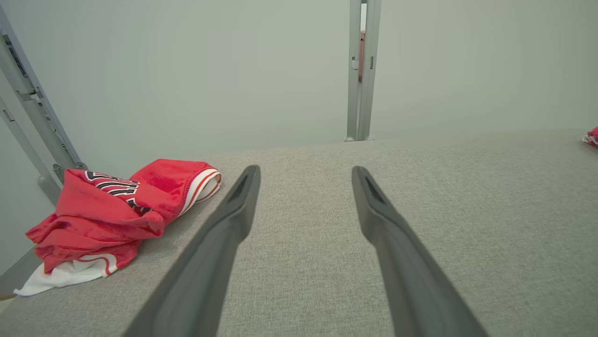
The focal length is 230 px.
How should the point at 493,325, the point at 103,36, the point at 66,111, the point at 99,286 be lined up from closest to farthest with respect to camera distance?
the point at 493,325 < the point at 99,286 < the point at 103,36 < the point at 66,111

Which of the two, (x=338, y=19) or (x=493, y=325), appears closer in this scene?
(x=493, y=325)

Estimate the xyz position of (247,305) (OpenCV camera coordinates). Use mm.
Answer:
(-47, 131, 204)

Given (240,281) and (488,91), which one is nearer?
(240,281)

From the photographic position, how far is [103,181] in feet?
0.894

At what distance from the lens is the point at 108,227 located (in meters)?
0.236

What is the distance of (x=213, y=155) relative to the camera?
0.475 m

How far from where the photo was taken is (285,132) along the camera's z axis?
2.566 ft

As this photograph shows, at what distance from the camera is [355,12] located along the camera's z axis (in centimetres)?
62.0

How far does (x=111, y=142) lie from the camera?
0.774 metres

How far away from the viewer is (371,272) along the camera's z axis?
0.722 ft

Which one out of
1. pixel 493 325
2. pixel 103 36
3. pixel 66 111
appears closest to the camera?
pixel 493 325

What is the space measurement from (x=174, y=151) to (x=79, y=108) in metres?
0.319

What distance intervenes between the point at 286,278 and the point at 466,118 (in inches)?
32.97

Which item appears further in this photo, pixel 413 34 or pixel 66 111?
pixel 66 111

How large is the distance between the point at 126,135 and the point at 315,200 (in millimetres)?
774

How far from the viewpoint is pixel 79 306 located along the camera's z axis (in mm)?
213

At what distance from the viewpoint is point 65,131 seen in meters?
0.744

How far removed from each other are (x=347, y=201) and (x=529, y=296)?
191mm

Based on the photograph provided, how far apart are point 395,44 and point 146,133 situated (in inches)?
32.89

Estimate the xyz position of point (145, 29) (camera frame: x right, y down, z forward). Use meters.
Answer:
(-0.430, -0.367, 0.618)

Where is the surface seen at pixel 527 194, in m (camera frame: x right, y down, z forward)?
(0.301, 0.044, 0.292)

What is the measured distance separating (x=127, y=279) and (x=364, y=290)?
243 millimetres
